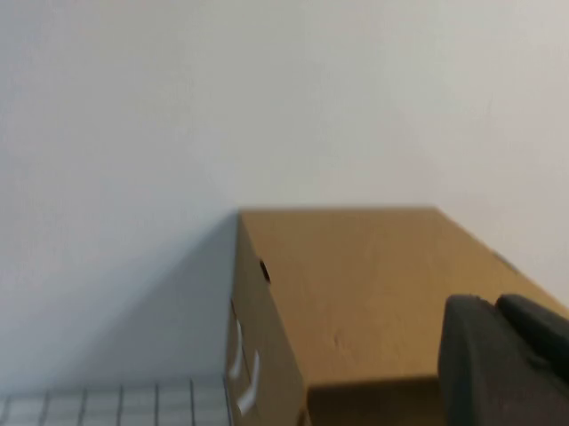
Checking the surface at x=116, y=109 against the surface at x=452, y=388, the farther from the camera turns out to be the surface at x=116, y=109.
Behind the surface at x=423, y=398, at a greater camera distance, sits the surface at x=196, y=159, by 225 millimetres.
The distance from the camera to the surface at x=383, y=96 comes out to 647 millimetres.
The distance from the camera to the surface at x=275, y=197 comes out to 677 millimetres.
